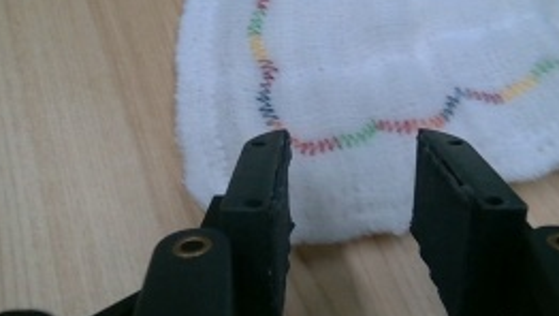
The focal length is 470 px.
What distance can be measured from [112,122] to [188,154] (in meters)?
0.03

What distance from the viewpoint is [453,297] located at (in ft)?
0.24

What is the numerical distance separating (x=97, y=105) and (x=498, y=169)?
12.7 centimetres

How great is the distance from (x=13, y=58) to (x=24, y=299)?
77 millimetres

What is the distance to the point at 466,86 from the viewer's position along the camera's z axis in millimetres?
152

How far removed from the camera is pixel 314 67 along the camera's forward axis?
14.7 cm

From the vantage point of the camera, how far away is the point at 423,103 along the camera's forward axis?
5.68 inches

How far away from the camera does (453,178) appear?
2.98 inches

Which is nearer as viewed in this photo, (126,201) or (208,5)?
(126,201)

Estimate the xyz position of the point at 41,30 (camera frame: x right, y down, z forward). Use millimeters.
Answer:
(-79, -43, 159)

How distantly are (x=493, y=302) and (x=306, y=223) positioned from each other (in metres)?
0.06

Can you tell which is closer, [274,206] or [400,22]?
[274,206]

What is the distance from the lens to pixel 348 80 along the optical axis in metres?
0.14

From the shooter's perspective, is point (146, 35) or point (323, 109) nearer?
point (323, 109)

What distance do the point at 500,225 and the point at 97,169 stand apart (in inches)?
4.38

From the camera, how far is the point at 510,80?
0.15 m

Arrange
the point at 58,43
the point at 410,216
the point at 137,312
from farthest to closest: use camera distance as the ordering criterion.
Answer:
the point at 58,43 → the point at 410,216 → the point at 137,312

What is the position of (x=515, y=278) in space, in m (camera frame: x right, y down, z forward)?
(0.036, 0.019, 0.069)

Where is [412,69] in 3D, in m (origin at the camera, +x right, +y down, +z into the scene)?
(0.045, -0.030, 0.152)

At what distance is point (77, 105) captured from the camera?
14.7 centimetres

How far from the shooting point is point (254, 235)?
0.07 meters

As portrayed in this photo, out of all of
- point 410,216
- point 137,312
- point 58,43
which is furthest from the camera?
point 58,43

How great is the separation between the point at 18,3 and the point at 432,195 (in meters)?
0.15
